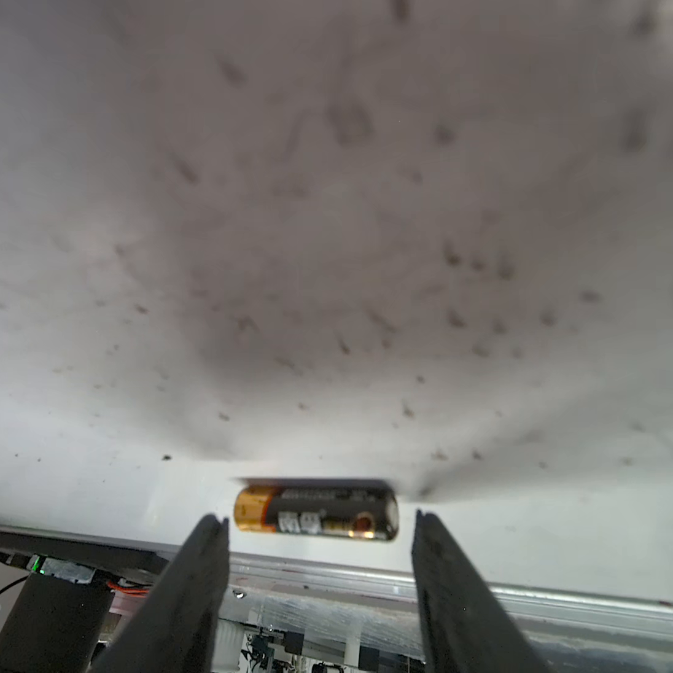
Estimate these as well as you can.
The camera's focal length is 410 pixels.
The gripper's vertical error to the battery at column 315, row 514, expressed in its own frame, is 0.1 centimetres up.
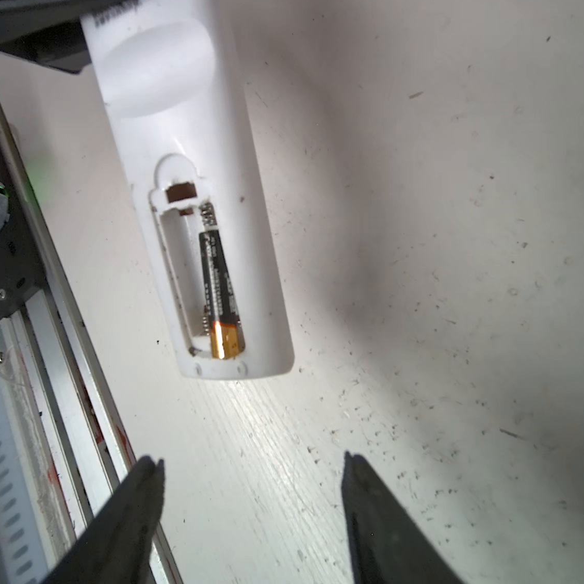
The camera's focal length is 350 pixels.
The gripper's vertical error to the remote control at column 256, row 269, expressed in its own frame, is 3.5 centimetres up.
